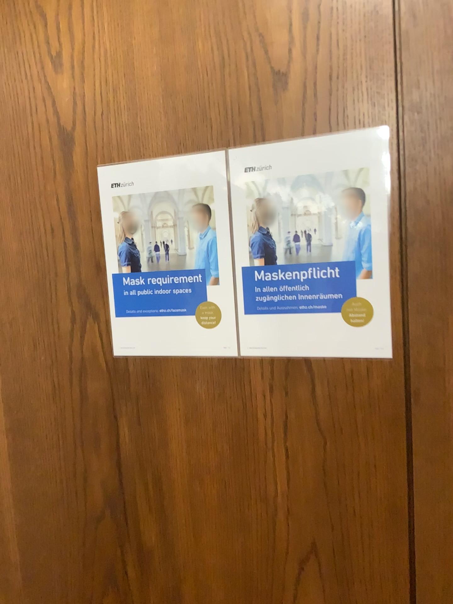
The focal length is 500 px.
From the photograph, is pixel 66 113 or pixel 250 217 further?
pixel 66 113

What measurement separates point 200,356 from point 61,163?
1.24ft

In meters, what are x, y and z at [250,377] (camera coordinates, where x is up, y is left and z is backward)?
(-0.12, -0.04, -0.74)

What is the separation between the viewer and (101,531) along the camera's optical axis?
2.81 feet

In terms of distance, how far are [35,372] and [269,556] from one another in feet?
1.59

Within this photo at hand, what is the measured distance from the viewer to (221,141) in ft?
2.34

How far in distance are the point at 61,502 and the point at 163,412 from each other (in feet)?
0.89

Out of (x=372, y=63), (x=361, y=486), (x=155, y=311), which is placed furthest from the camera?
(x=155, y=311)

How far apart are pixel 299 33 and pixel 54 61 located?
0.39 m

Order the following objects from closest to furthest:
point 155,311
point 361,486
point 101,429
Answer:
1. point 361,486
2. point 155,311
3. point 101,429

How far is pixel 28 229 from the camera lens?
838 mm

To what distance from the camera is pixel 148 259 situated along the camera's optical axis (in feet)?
2.52

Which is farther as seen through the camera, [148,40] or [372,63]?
[148,40]

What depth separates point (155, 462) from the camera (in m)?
0.81

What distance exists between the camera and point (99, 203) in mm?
783

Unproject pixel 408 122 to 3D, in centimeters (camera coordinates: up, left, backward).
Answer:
(22, -23, -63)

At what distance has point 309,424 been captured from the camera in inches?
28.1

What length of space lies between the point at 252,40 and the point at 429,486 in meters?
0.64

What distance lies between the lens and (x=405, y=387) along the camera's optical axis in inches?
26.2

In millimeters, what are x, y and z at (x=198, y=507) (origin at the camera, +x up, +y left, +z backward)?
(-334, 43, -793)

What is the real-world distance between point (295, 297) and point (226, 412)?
20 centimetres

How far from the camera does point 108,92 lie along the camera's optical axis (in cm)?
76

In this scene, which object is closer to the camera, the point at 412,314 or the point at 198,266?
the point at 412,314
